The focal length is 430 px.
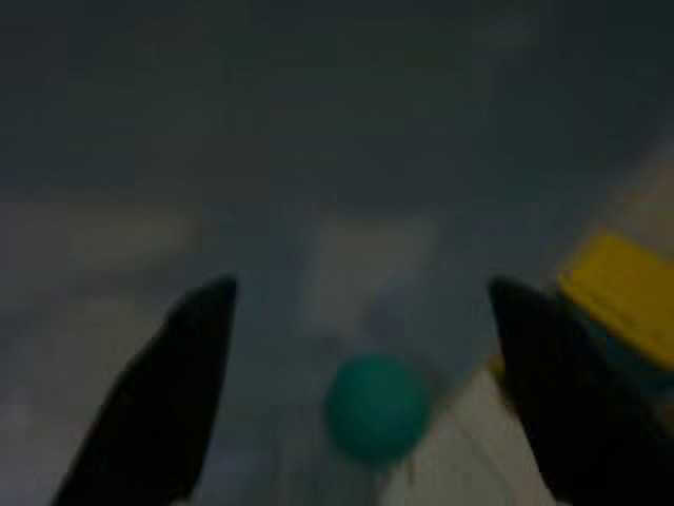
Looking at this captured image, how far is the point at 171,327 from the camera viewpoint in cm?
8.5

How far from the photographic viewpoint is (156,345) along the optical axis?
3.22 inches

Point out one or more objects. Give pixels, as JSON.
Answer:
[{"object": "teal cap", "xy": [375, 406]}]
